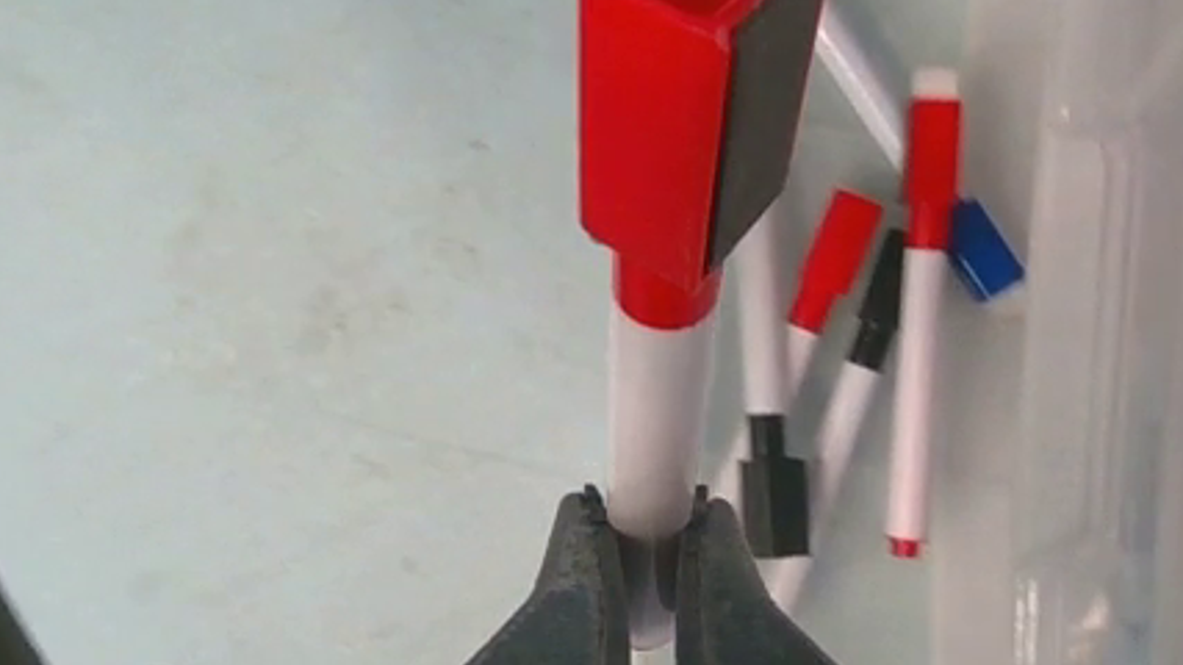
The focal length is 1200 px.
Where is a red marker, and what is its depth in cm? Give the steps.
Pixel: (932, 134)
Opposite edges: (912, 555), (936, 71)
Size in the image = √((936 − 912)² + (555 − 71)²) = 485 px
Actual size ≈ 11.3 cm
Depth = focal length × actual size ÷ size in the image = 1200 × 11.3 ÷ 485 = 28.0 cm
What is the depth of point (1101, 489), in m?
0.23
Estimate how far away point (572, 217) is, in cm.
29.8
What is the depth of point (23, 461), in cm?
29.9
